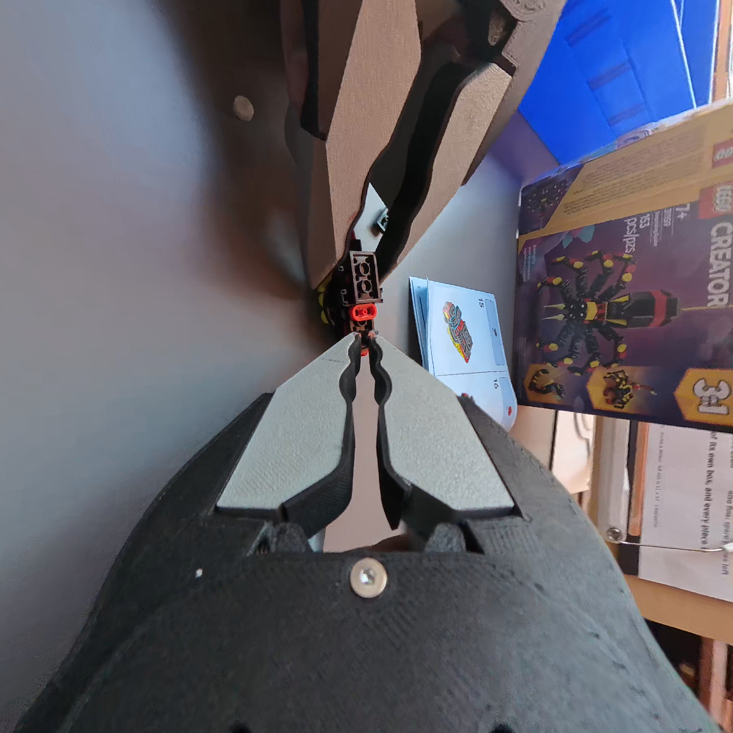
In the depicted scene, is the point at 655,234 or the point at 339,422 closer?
the point at 339,422

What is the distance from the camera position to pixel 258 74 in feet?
0.458

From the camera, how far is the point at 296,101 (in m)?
0.103

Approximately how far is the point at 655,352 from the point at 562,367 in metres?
0.058

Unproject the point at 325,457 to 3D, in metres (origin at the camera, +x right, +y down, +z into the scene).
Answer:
(-0.010, 0.022, 0.075)

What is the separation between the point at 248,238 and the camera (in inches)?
5.48

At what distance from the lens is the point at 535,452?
0.326 meters

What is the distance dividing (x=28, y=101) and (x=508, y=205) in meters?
0.299

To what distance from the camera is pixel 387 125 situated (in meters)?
0.105

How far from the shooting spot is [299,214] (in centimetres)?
12.4

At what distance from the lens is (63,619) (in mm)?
106

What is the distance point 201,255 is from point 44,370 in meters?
0.066

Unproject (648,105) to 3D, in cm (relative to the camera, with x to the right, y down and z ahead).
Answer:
(22.6, -20.9, 24.6)

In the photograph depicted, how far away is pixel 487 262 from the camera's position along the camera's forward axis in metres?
0.257

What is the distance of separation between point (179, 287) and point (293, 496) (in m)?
0.102

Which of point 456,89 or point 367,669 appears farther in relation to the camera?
point 456,89
